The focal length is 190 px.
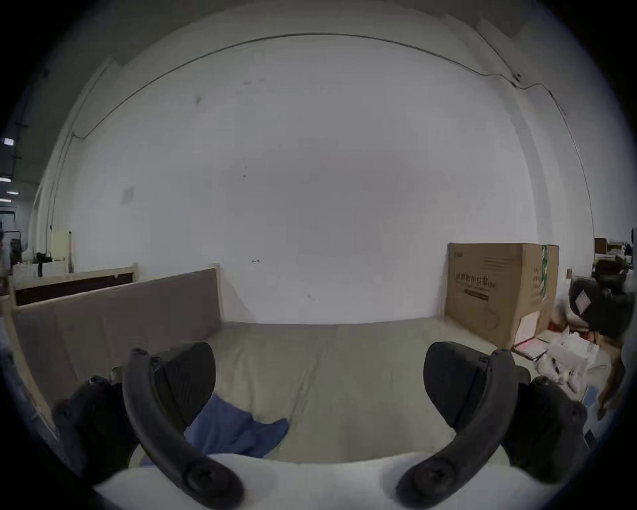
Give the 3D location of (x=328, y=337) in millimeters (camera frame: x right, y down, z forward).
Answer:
(51, 427, 928)

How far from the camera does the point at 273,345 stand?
0.836m

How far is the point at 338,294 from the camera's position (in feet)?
3.657

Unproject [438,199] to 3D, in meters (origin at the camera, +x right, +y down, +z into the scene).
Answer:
(0.808, -0.384, 1.075)

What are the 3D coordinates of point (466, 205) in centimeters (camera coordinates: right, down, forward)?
(108.0, -36.8, 106.9)

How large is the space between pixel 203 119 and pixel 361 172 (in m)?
1.330

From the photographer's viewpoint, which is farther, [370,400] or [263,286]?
[263,286]

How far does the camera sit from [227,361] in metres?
0.659

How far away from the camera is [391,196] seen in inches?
42.64

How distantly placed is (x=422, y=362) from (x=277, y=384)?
1.849 feet

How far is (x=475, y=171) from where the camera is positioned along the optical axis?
1.045 meters

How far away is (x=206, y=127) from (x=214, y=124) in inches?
2.82

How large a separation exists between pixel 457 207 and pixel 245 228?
145.0 centimetres

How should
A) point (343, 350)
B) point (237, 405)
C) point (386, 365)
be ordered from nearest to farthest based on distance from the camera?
point (237, 405) → point (386, 365) → point (343, 350)

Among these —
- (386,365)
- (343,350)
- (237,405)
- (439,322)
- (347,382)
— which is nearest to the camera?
(237,405)

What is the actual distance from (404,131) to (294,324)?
1502 mm

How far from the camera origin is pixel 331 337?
927 millimetres

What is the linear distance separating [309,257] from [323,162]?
23.28 inches

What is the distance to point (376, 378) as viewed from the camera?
0.561 metres

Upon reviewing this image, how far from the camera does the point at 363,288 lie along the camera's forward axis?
1111mm

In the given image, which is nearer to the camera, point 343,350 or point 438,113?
point 343,350

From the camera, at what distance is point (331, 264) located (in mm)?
1110

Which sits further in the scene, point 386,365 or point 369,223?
point 369,223
